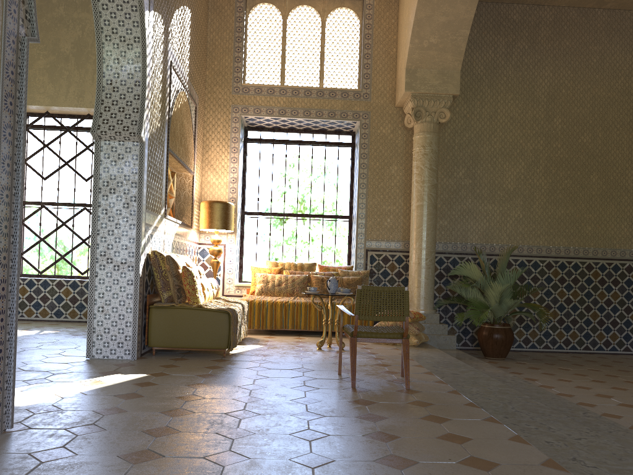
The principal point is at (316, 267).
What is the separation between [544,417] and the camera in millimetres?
5367

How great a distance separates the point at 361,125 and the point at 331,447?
32.9ft

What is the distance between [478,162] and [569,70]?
3153mm

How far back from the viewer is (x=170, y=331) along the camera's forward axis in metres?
8.15

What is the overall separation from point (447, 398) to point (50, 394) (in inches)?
164

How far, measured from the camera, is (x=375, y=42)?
512 inches

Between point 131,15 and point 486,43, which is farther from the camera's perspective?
point 486,43

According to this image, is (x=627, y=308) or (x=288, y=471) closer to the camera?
(x=288, y=471)

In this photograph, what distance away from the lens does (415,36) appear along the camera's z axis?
11460 millimetres

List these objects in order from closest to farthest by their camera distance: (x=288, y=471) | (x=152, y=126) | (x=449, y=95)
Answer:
(x=288, y=471) < (x=152, y=126) < (x=449, y=95)

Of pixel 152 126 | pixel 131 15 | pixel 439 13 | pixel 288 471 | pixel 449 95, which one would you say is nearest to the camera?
pixel 288 471

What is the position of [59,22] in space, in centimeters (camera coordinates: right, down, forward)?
(-596, -569, 1269)

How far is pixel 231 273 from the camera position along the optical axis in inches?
504

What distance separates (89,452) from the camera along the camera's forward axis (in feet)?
12.7

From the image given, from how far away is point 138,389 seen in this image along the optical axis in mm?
5905

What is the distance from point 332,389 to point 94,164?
4622mm

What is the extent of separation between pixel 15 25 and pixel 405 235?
390 inches

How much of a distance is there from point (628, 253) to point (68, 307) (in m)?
13.3

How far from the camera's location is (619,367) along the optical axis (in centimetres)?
1123

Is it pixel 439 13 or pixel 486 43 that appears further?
pixel 486 43

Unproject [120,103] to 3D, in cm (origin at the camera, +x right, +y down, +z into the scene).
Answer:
(-278, -233, 775)

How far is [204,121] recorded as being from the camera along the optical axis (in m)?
12.8

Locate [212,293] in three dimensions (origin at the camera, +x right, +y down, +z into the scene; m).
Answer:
(-1.82, 0.44, 9.58)
